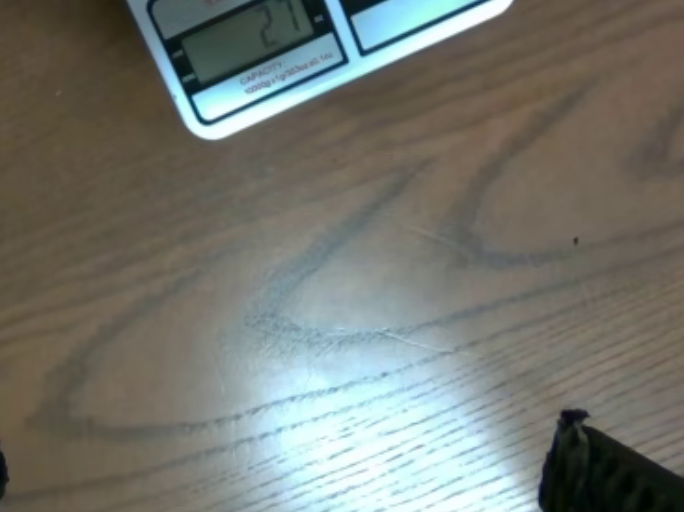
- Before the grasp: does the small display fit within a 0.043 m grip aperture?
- yes
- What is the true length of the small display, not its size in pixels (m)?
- 0.05 m
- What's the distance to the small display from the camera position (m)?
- 0.25 m
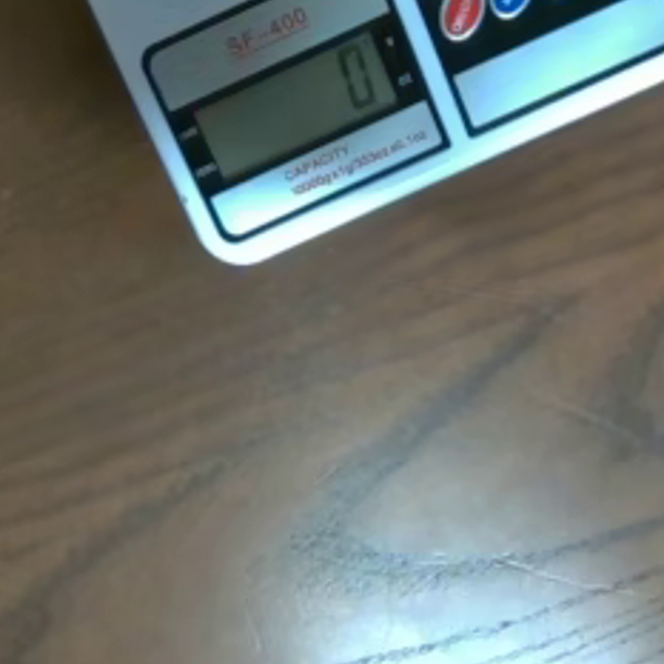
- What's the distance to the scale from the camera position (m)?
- 0.24 m
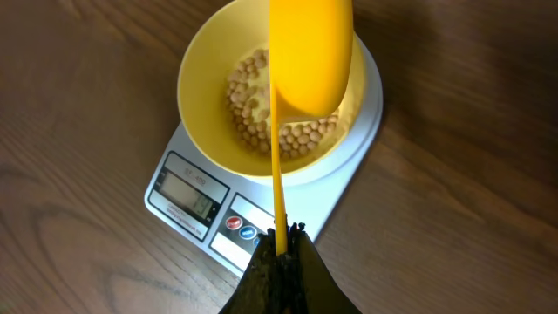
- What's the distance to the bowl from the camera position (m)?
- 0.20 m
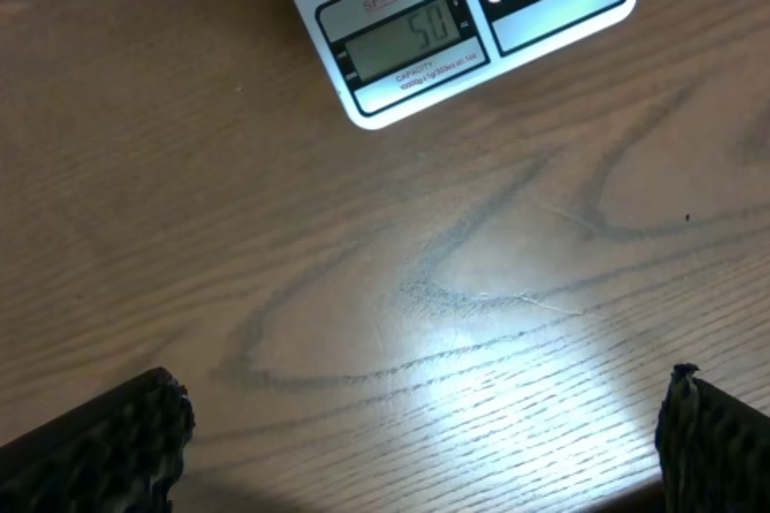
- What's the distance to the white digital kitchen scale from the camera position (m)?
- 0.25 m
